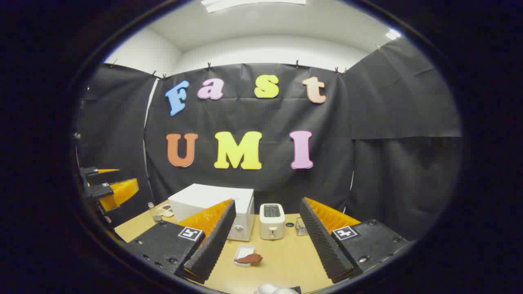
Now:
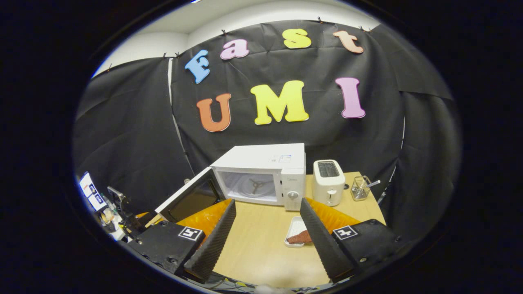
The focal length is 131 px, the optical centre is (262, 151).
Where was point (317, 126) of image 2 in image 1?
[267, 175]
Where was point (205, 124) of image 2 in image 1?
[170, 157]
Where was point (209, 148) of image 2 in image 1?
[171, 179]
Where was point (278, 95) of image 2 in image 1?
[237, 144]
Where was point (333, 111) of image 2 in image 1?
[283, 162]
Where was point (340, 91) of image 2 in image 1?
[293, 144]
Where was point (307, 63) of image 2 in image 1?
[269, 114]
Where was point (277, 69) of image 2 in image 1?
[242, 117]
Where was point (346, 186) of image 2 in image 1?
[290, 224]
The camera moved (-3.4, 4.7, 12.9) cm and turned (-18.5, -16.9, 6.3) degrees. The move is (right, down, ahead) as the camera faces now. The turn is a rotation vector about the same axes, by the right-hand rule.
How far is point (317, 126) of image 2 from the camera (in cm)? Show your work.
In image 1: (267, 175)
Lens distortion: small
With the camera's turn undone = (267, 175) rotated by (18.5, 16.9, -6.3) degrees = (308, 129)
Shift in x = 308 − 317 = -9 px, too small to triangulate
Estimated depth ≈ 78.5 cm
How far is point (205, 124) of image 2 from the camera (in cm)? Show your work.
In image 1: (170, 157)
Lens distortion: too large to triangulate
Estimated depth ≈ 100.0 cm
